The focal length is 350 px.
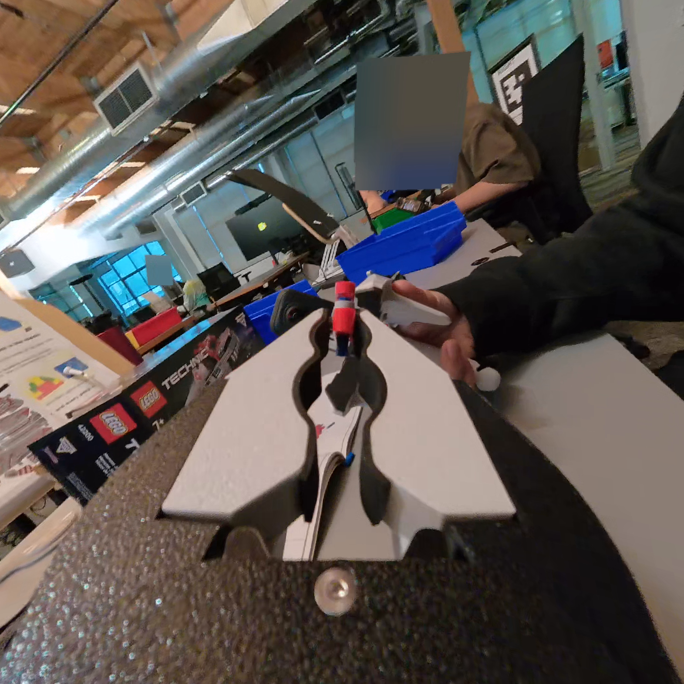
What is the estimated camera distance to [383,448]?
0.250 feet

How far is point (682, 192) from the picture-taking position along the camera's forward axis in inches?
11.32

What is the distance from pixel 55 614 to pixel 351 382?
0.552 feet

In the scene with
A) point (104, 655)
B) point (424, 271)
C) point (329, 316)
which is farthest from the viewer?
point (424, 271)

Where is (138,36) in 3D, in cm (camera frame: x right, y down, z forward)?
(-185.8, -278.1, 325.2)

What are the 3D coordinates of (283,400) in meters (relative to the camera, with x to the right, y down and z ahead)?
(-0.015, 0.015, 0.089)

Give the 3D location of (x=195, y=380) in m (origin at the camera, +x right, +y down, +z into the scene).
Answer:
(-0.179, 0.047, 0.423)

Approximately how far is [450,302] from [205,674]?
1.001ft

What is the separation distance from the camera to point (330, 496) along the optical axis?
287 millimetres

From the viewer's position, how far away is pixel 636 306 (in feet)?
1.04

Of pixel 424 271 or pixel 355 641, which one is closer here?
pixel 355 641

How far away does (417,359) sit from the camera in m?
0.10

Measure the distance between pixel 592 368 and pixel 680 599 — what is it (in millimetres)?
176

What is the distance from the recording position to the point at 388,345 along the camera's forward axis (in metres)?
0.11

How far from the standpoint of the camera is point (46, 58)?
11.410 ft

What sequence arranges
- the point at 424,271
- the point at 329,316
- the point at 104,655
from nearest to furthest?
1. the point at 104,655
2. the point at 329,316
3. the point at 424,271

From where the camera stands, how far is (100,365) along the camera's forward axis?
0.48m

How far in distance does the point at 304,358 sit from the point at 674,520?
19.9 centimetres

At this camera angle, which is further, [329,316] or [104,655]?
[329,316]

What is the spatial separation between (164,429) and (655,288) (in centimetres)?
39.9

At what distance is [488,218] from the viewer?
1.20m

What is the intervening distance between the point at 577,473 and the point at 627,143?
5.79 m
